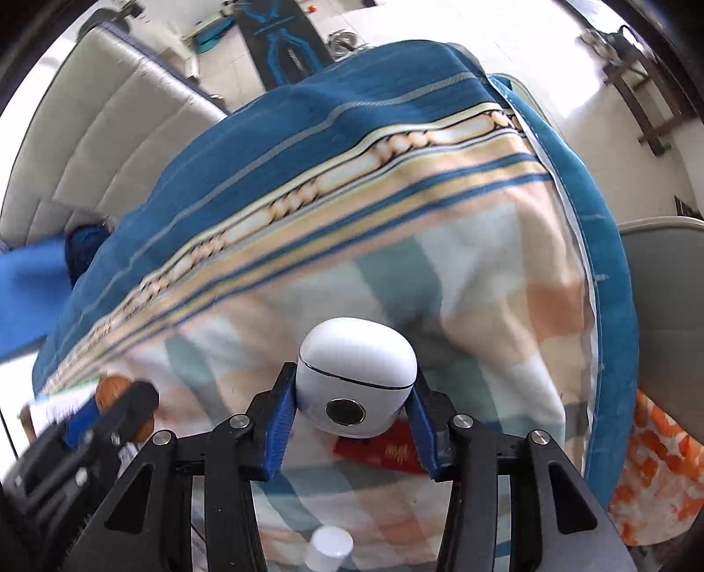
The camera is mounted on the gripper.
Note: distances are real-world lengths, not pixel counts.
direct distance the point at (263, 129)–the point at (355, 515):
213 mm
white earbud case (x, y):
(357, 382)
